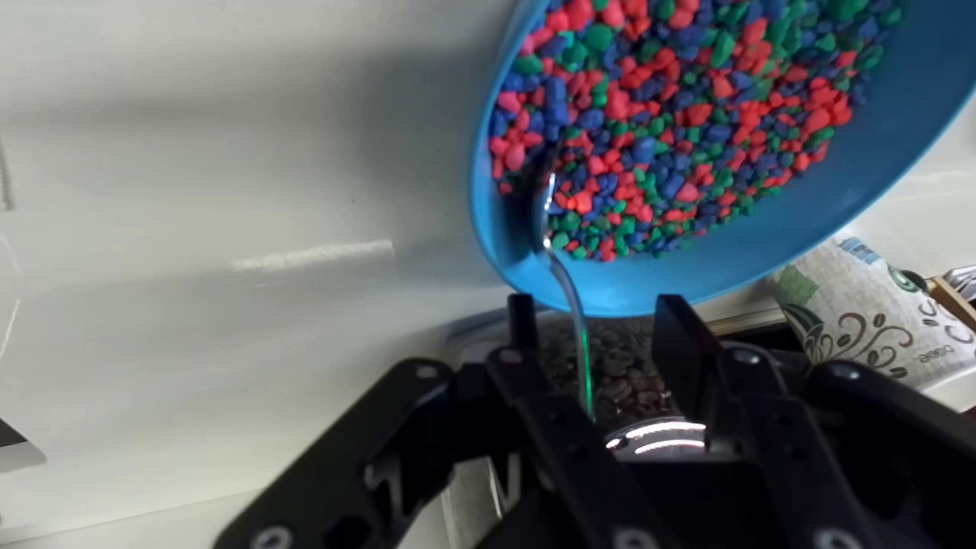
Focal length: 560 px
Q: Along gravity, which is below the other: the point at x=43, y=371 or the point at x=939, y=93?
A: The point at x=43, y=371
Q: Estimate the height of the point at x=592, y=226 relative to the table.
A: 1.8 inches
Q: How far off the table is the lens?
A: 7.3 inches
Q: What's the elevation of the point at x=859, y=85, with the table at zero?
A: 1.6 inches
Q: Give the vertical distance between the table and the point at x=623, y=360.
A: 2.7 inches
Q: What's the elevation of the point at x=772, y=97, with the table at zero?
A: 1.2 inches
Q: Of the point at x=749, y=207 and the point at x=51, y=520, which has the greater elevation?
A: The point at x=749, y=207
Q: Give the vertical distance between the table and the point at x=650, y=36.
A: 1.2 inches
